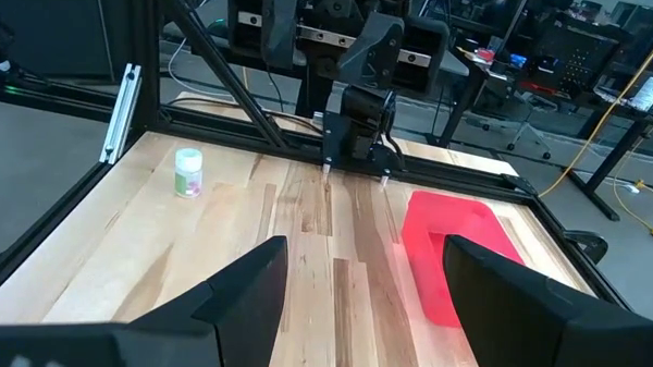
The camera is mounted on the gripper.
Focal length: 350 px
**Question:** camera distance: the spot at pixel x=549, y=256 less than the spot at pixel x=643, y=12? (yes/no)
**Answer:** Yes.

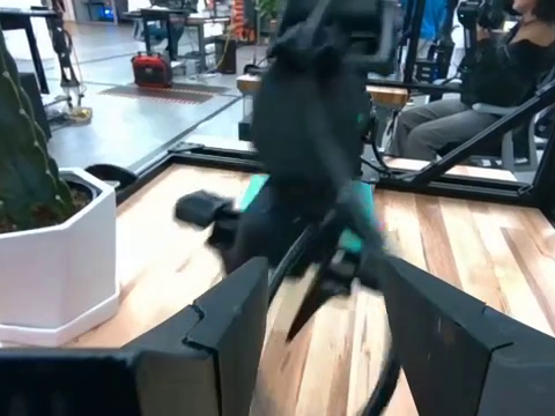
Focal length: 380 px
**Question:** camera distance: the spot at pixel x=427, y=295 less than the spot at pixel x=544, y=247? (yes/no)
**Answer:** Yes.

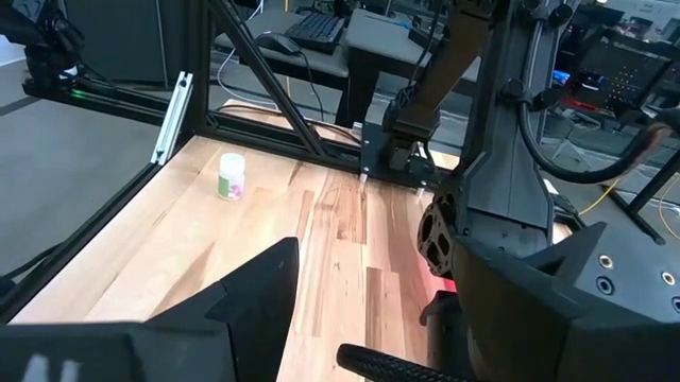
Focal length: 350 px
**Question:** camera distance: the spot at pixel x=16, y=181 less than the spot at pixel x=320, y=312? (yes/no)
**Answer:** No.

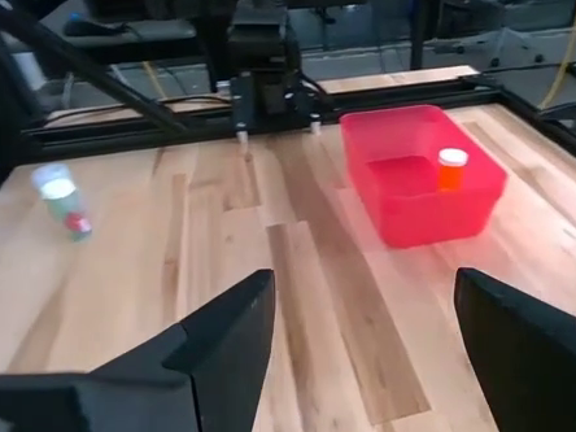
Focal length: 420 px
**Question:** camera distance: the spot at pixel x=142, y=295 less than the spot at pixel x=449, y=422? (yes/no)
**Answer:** No.

